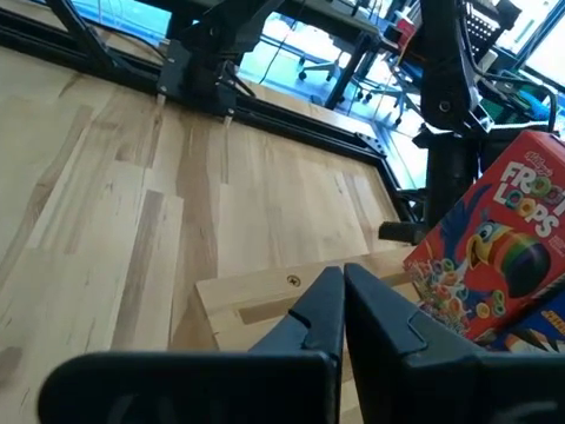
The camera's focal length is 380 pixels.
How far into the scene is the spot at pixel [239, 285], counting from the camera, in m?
About 0.207 meters

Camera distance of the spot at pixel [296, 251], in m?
About 0.494 meters

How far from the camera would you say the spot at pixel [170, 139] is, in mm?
About 553 millimeters

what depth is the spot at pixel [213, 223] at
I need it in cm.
About 47.2 centimeters

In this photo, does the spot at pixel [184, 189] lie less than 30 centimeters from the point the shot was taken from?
No

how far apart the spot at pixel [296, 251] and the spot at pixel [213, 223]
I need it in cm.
About 11.0 centimeters

